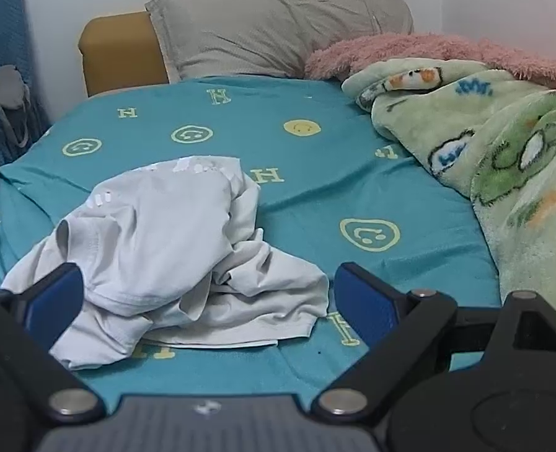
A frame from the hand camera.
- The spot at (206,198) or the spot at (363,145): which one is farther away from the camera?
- The spot at (363,145).
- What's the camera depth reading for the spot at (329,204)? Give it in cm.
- About 61.0 cm.
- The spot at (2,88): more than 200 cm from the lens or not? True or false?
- False.
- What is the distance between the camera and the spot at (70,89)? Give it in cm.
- About 130.3 cm.
